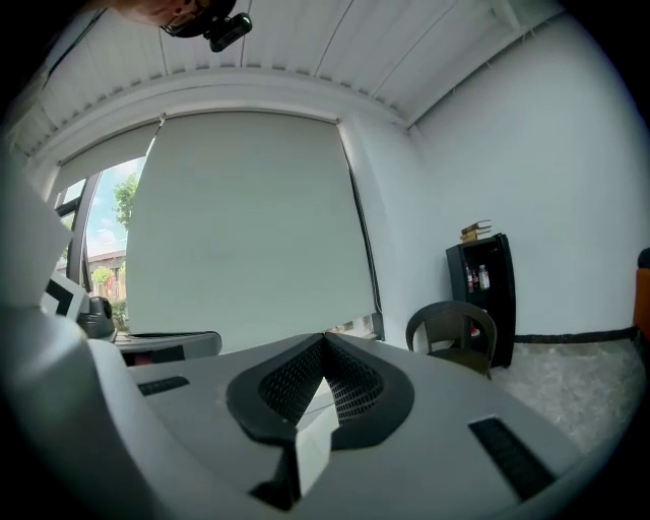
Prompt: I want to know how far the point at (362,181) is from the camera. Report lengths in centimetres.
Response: 123.2 centimetres

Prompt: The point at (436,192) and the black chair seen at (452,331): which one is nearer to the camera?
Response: the black chair seen at (452,331)

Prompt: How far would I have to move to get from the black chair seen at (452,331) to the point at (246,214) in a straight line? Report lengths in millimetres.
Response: 1604 millimetres

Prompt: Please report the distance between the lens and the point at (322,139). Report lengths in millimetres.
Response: 1272 millimetres

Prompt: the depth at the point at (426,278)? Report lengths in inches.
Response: 44.1 inches

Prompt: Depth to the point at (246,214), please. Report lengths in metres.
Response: 0.919 metres

